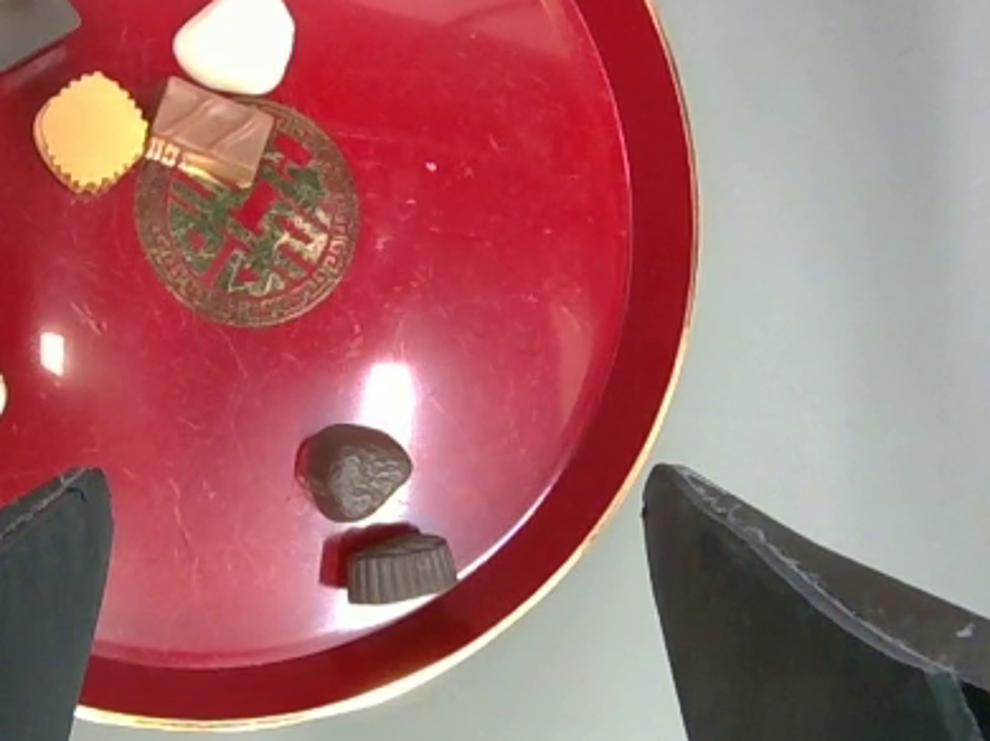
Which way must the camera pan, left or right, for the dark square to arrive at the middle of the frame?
left
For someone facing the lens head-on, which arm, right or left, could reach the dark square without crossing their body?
right
